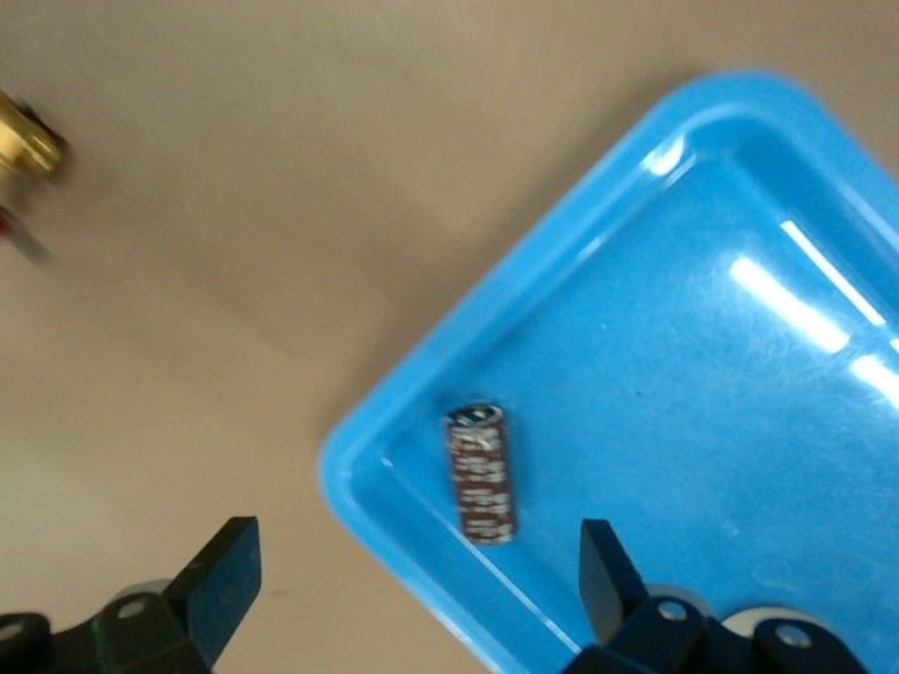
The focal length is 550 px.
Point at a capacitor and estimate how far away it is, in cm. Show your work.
Location: (481, 471)
Opposite edges: (473, 405), (488, 545)
Apparent span = sqrt((488 - 473)**2 + (545 - 405)**2) = 141 px
True span ~ 6.6 cm
Distance from the camera = focal length * true span / apparent span = 550 * 6.6 / 141 = 25.7 cm
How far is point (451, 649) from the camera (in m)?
0.315
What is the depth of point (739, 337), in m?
0.231
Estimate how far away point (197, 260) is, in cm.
28.4
